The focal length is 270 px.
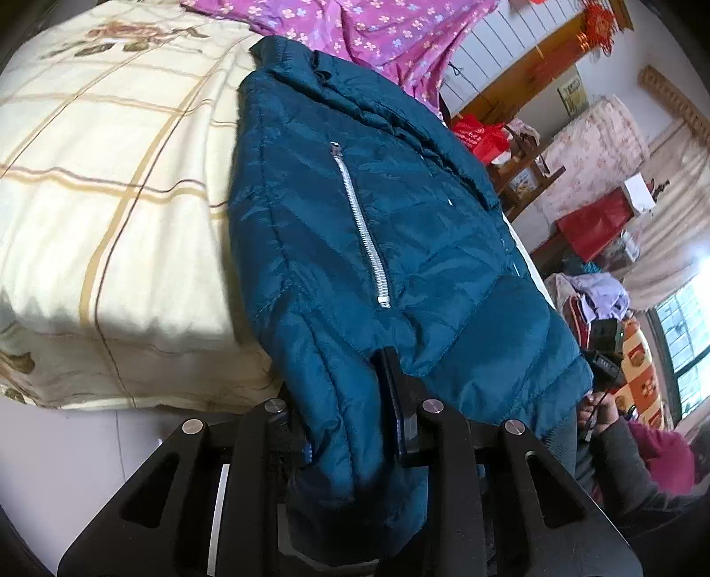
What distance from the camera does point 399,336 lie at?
0.13 meters

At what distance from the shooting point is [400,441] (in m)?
0.07

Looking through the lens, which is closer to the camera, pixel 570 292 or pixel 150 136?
pixel 150 136

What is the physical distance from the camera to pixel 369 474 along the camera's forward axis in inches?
2.95

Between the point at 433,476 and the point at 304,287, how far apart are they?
0.08 meters

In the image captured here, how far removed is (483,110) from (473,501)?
73.06 inches

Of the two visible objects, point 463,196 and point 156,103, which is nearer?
point 156,103

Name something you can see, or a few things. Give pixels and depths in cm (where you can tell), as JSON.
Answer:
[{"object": "cream plaid sheet", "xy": [97, 177]}, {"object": "dark teal puffer jacket", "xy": [377, 231], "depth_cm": 17.5}, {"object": "purple floral quilt", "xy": [364, 31]}]

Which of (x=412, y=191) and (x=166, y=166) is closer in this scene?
(x=166, y=166)

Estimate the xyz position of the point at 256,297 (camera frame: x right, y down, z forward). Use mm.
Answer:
(-36, 3, 99)

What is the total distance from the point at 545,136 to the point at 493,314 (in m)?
2.22

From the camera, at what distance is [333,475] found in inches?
2.78

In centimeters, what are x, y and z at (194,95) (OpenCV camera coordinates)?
(-14.0, -17.3, 16.4)

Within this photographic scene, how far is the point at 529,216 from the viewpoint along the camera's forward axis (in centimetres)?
154.5

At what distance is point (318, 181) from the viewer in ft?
0.55

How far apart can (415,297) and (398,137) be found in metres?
0.28

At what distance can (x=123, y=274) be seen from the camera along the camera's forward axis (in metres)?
0.08

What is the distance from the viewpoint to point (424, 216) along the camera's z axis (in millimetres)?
220
